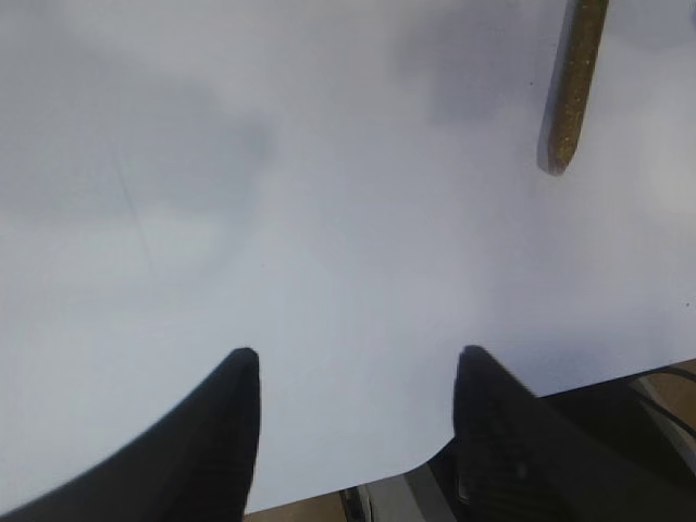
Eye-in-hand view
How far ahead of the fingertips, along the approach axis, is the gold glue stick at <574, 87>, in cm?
17.2 cm
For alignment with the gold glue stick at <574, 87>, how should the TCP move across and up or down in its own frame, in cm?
right by 10.7 cm and up by 4.9 cm
